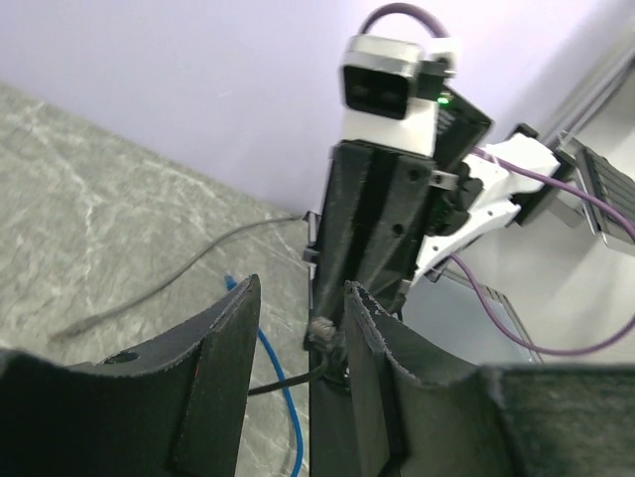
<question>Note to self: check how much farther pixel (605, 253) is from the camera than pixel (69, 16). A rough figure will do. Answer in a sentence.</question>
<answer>The depth of pixel (605, 253) minus the depth of pixel (69, 16) comes out to 424 mm.</answer>
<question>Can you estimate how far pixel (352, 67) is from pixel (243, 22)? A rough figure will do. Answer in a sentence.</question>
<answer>A string stretched from pixel (243, 22) to pixel (352, 67) would measure 454 mm.</answer>
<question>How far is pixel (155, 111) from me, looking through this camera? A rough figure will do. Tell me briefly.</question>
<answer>In camera coordinates, pixel (155, 111) has a depth of 652 mm.</answer>
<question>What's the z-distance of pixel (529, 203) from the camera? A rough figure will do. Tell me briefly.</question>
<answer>The depth of pixel (529, 203) is 520 mm.</answer>
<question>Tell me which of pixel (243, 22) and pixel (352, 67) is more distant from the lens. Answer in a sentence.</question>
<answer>Looking at pixel (243, 22) and pixel (352, 67), the one further back is pixel (243, 22).</answer>
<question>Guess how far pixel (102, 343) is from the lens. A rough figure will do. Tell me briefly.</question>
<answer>The distance from the camera to pixel (102, 343) is 376 mm.</answer>
